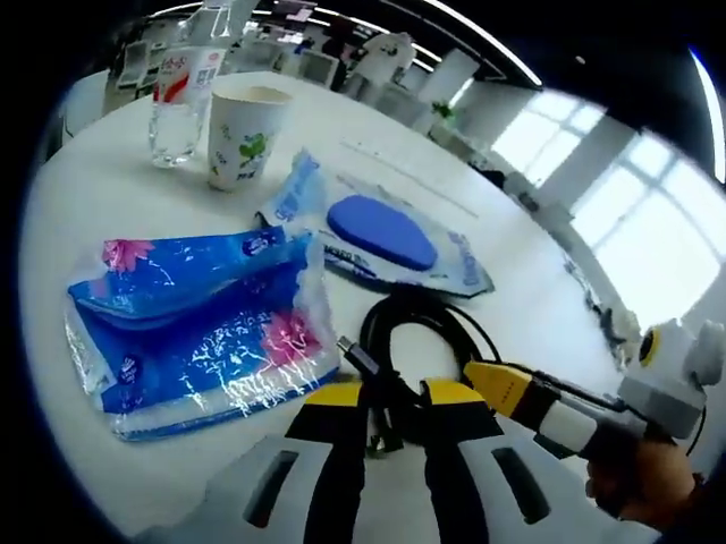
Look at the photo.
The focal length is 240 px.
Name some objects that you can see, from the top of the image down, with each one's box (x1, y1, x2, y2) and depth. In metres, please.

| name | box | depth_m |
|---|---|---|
| white paper cup | [209, 79, 292, 192] | 0.116 |
| blue tissue packet | [259, 150, 495, 298] | 0.200 |
| blue oval object | [327, 195, 438, 271] | 0.206 |

